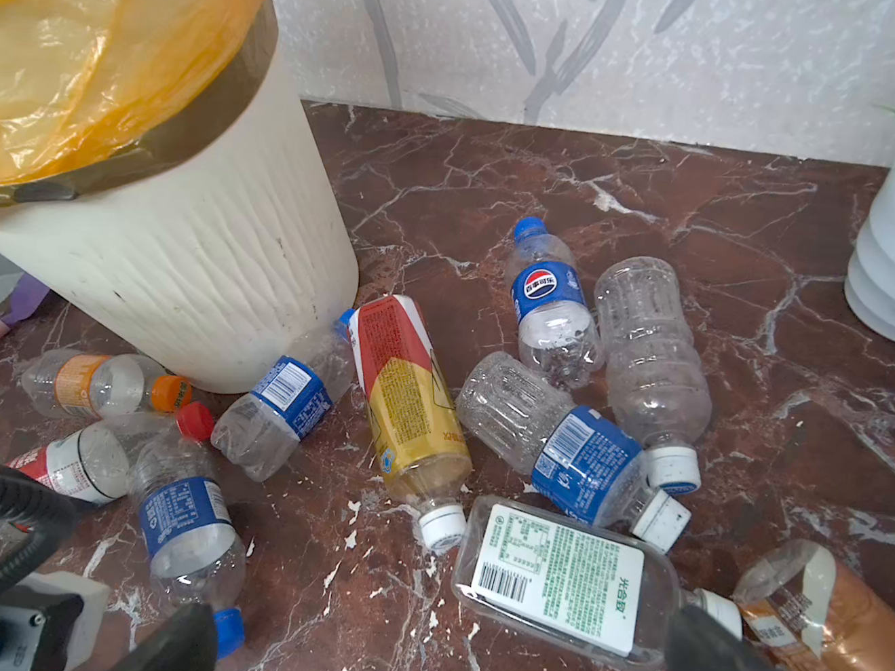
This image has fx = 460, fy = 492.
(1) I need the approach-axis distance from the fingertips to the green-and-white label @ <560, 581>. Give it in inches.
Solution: 5.0 in.
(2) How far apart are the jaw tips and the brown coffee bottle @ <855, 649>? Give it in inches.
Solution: 9.8 in.
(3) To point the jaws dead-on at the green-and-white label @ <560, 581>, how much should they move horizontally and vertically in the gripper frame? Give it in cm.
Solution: 7.8 cm to the right; 14.5 cm down.
